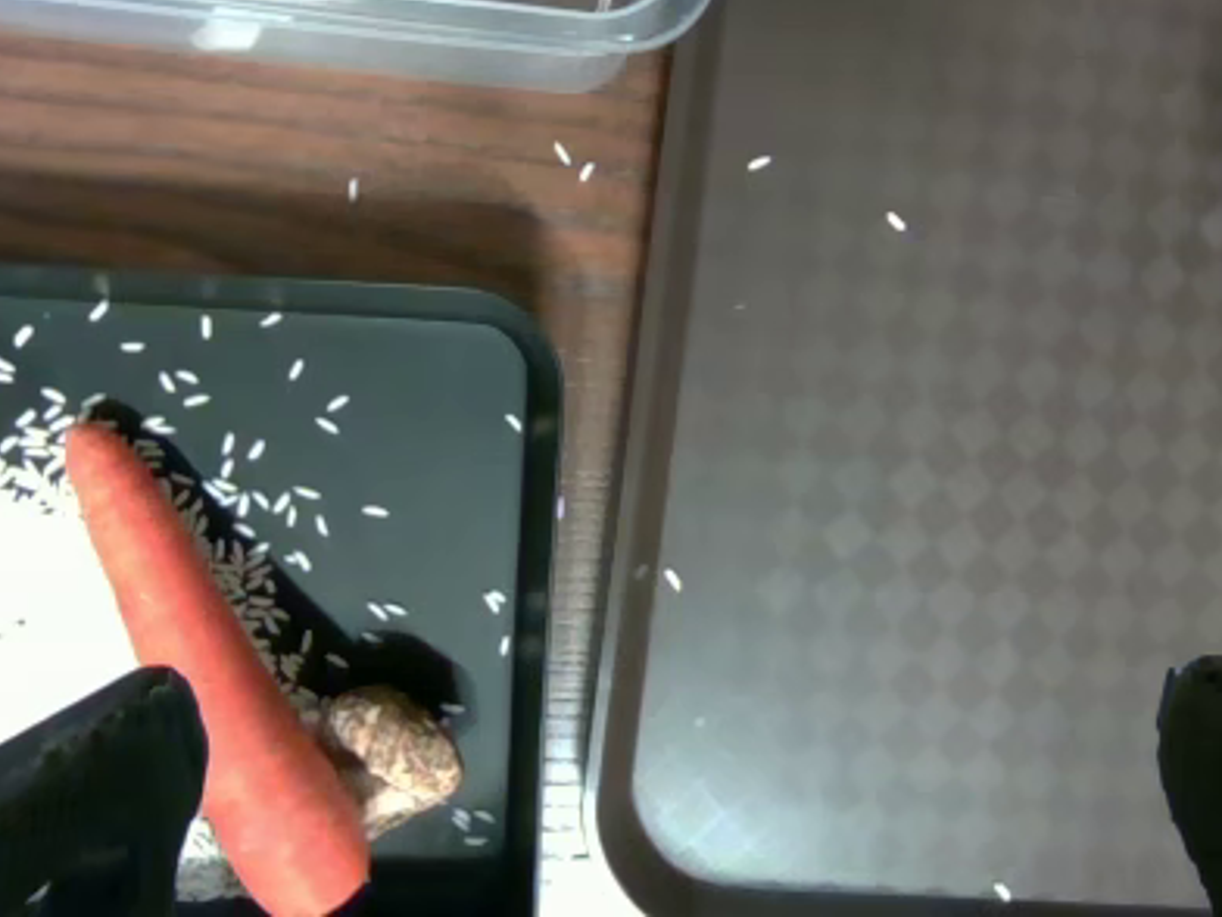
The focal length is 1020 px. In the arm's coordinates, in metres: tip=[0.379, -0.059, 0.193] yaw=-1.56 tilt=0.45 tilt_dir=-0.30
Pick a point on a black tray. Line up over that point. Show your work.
Black tray: pixel (437, 357)
Spot straight below the gripper: (580, 453)
Error right in the picture ≈ -0.040 m
Error up in the picture ≈ 0.027 m
Picture right, in the arm's axes = (cos(yaw), sin(yaw)) = (cos(-1.56), sin(-1.56)) = (0.011, -1.000)
Picture up, in the arm's axes = (-sin(yaw), cos(yaw)) = (1.000, 0.011)
Move = error right × picture right + error up × picture up = -0.040 × (0.011, -1.000) + 0.027 × (1.000, 0.011) = (0.027, 0.040) m
Goal = tip + move = (0.379, -0.059) + (0.027, 0.040) = (0.406, -0.019) m
Length of the move = √(0.027² + 0.040²) = 0.048 m
Lined up before moving (within 0.02 m)? 0.048 ≥ 0.02, so no
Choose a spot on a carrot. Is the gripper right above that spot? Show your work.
Carrot: pixel (285, 812)
Spot straight below the gripper: (580, 453)
Error right in the picture ≈ -0.073 m
Error up in the picture ≈ -0.080 m
Picture right, in the arm's axes = (cos(yaw), sin(yaw)) = (cos(-1.56), sin(-1.56)) = (0.011, -1.000)
Picture up, in the arm's axes = (-sin(yaw), cos(yaw)) = (1.000, 0.011)
Move = error right × picture right + error up × picture up = -0.073 × (0.011, -1.000) + (-0.080) × (1.000, 0.011) = (-0.081, 0.072) m
Goal = tip + move = (0.379, -0.059) + (-0.081, 0.072) = (0.298, 0.013) m
Length of the move = √((-0.081)² + 0.072²) = 0.108 m
Lined up (within 0.02 m)? 0.108 ≥ 0.02, so no
